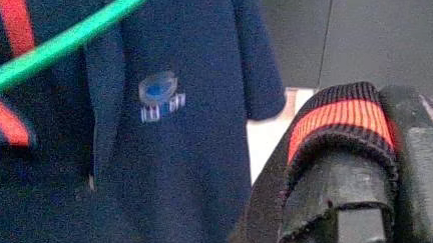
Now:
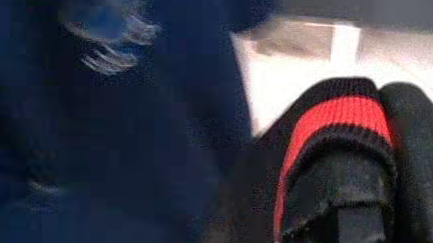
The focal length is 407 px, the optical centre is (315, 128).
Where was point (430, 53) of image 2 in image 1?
hidden
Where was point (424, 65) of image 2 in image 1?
hidden
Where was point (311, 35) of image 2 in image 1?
hidden
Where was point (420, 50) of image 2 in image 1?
hidden
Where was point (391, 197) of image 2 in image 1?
on the gripper
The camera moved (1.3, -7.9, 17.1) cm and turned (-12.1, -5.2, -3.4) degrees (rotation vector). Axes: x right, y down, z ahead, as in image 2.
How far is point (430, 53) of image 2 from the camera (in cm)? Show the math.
In image 1: hidden, so can't triangulate
Depth ≈ 91.9 cm
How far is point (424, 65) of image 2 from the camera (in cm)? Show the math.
In image 1: hidden, so can't triangulate
Depth ≈ 90.3 cm
